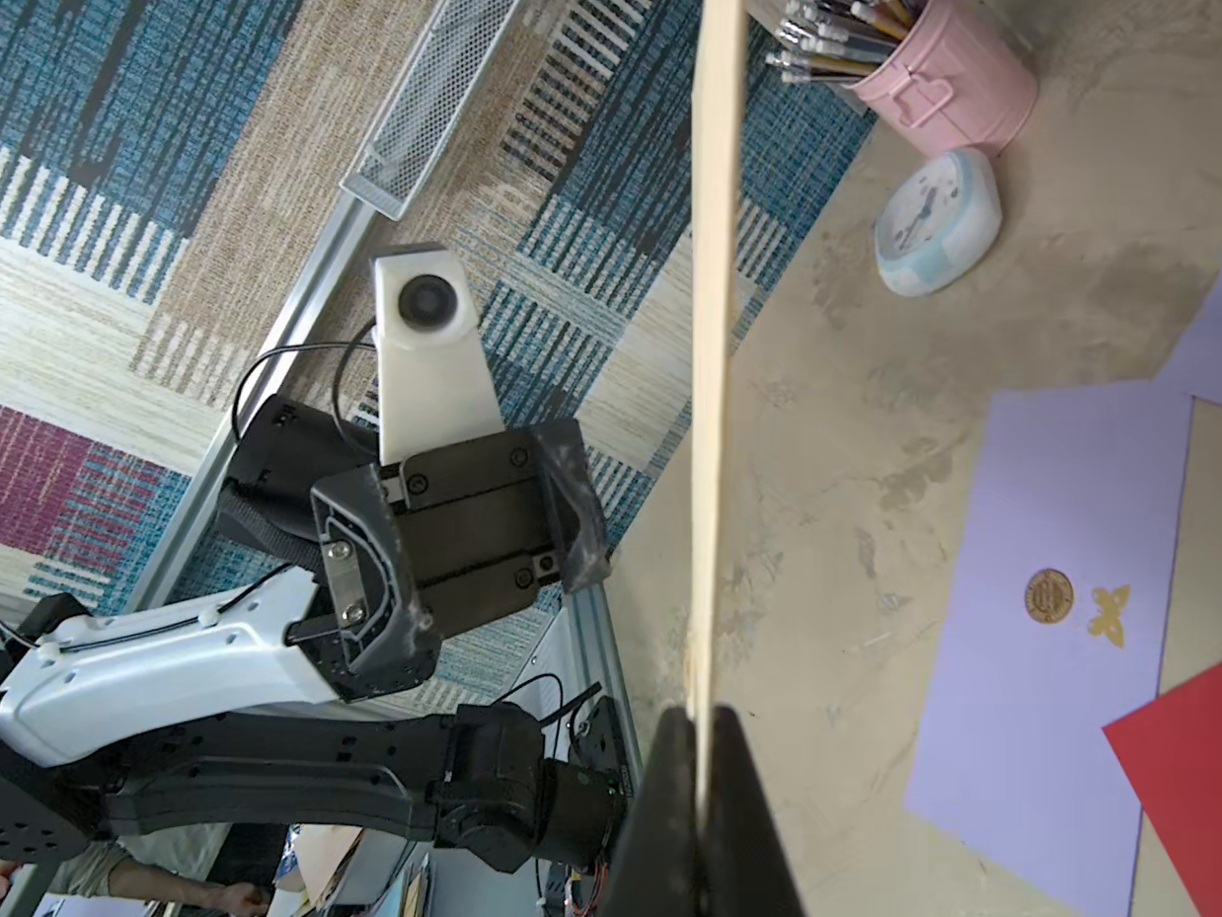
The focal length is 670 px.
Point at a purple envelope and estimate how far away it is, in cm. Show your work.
Position in the image: (1045, 649)
Edge pixels: (942, 634), (1160, 661)
Size in the image = sqrt((1160 - 942)^2 + (661 - 634)^2) = 220 px
Physical size ≈ 10.4 cm
Distance from the camera = focal length * physical size / size in the image = 670 * 10.4 / 220 = 31.7 cm
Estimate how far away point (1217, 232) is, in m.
0.337
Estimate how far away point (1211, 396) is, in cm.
30.5
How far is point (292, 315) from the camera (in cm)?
63.5
